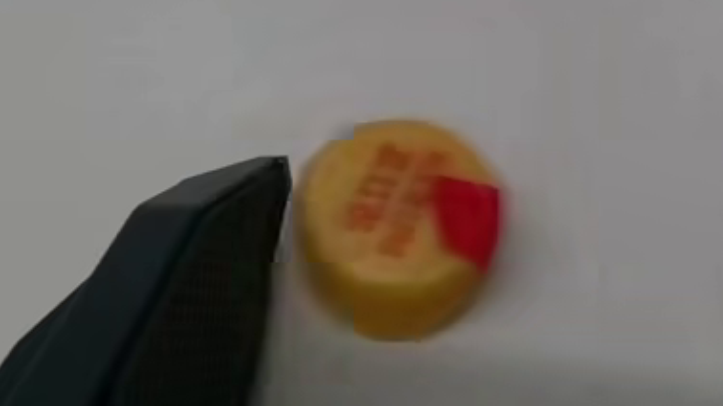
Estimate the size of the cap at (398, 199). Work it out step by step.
Real size: about 2.9 cm
Endpoints: (398, 119), (398, 339)
Size in pixels = 339 - 119 = 220 px
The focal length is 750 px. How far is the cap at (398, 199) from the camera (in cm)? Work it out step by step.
Depth = focal length * real size / size in pixels = 750 * 2.9 / 220 = 9.9 cm
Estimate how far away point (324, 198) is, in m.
0.095
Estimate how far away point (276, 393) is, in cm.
9.1
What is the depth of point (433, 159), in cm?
10.0
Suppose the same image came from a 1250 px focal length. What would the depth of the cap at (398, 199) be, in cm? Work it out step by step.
Depth = focal length * real size / size in pixels = 1250 * 2.9 / 220 = 16.5 cm
